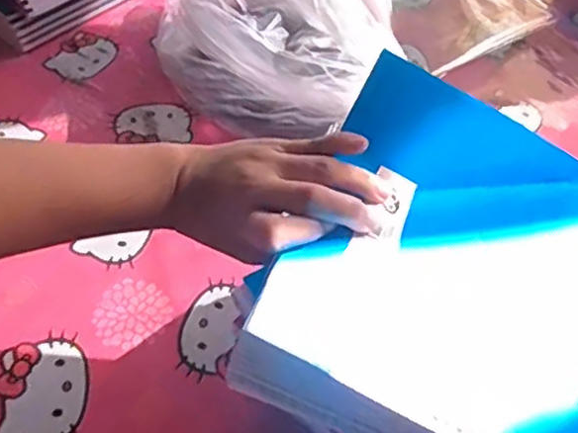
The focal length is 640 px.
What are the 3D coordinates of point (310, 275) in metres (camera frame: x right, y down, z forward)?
(0.012, 0.030, 0.350)

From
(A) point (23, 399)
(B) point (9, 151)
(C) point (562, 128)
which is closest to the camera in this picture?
(B) point (9, 151)

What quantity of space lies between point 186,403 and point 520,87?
520 mm

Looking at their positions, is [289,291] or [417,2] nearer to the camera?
[289,291]

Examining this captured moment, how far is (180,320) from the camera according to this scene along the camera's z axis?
0.58 m

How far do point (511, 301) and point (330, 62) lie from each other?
0.34 meters

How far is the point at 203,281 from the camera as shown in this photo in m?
0.60

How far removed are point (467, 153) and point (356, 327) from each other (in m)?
0.15

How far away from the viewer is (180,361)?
0.56 meters

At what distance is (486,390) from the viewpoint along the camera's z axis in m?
0.34

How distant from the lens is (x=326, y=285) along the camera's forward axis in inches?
13.82

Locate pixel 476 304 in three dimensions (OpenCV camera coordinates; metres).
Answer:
(0.107, 0.049, 0.369)

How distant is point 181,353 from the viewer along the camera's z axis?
561mm

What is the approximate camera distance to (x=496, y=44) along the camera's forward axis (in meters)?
0.79

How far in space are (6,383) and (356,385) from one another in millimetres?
346

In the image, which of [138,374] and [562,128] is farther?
[562,128]

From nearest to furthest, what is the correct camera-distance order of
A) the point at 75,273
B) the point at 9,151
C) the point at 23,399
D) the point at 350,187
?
1. the point at 9,151
2. the point at 350,187
3. the point at 23,399
4. the point at 75,273

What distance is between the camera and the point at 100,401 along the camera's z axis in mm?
543

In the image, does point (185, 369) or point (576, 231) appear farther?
point (185, 369)

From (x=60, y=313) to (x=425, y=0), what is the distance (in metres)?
0.61

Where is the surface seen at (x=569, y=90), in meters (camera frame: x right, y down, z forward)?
(0.345, -0.154, 0.753)

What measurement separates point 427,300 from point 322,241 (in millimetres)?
67

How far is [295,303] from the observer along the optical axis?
33.8 centimetres
